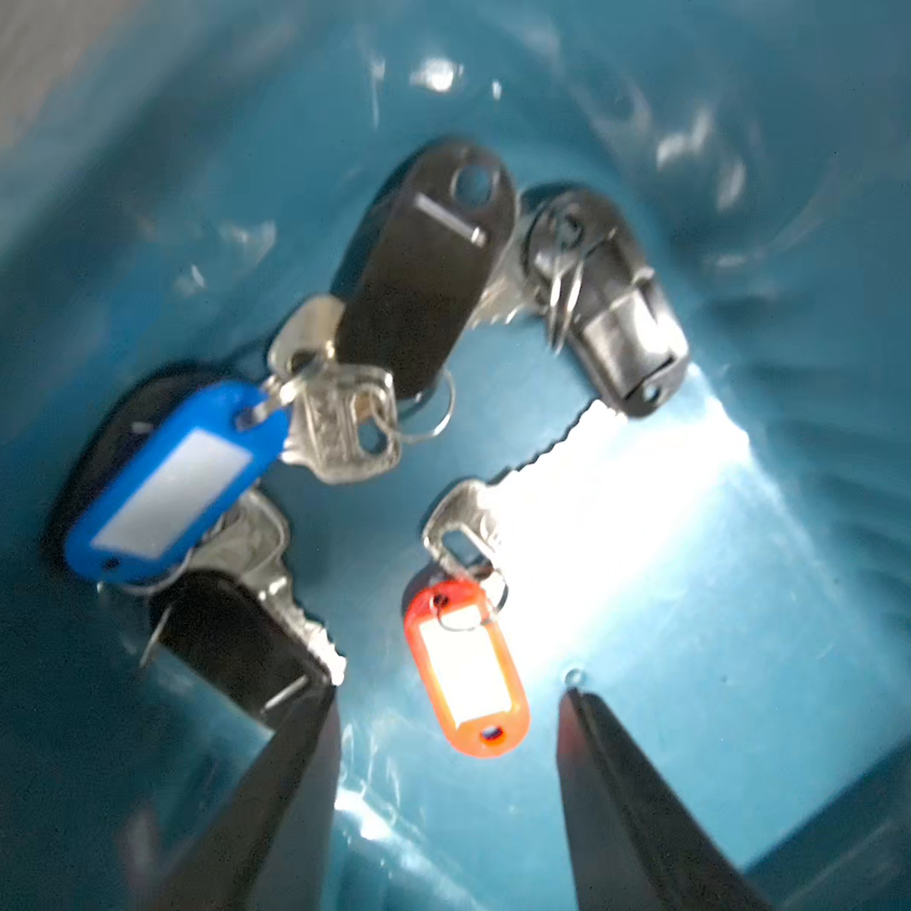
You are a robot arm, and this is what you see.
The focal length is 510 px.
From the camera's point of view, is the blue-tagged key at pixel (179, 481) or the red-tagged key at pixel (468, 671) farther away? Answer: red-tagged key
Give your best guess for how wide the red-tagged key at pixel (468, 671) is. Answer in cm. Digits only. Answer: 2.2
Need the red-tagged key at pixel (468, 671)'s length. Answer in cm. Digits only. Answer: 4.7
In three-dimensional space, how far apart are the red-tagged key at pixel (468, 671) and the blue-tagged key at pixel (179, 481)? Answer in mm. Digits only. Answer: 75
